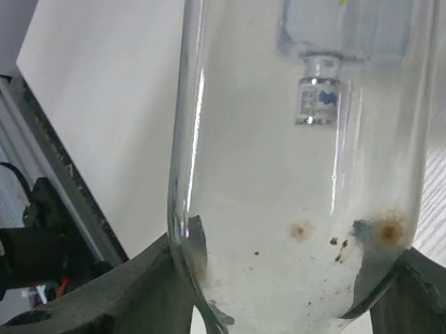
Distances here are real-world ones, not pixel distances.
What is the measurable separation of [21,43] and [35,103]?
0.130 meters

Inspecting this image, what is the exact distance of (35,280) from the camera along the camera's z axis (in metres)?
0.490

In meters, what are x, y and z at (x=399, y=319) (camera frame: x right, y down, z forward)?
(0.038, 0.033, 0.096)

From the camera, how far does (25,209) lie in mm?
599

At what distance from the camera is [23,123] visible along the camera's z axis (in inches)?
25.17

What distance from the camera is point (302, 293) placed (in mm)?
114

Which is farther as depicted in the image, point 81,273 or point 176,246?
point 81,273

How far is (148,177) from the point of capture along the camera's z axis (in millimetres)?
442

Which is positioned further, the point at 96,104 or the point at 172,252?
the point at 96,104

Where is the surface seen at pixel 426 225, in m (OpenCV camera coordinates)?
(0.116, 0.033, 0.251)

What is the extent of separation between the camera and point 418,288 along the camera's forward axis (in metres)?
0.085

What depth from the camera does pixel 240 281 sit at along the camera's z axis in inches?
4.63

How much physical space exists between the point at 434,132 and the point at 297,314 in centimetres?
18.0

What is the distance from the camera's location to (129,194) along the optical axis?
0.462 m

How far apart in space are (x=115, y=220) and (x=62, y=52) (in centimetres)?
22.7

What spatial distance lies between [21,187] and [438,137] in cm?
53.3

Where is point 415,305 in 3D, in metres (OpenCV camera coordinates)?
(0.037, 0.027, 0.084)

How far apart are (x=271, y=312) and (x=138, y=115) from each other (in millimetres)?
366

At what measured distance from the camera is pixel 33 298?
0.583 m

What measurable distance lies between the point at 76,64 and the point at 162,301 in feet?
1.627

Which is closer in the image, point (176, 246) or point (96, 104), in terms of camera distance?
point (176, 246)
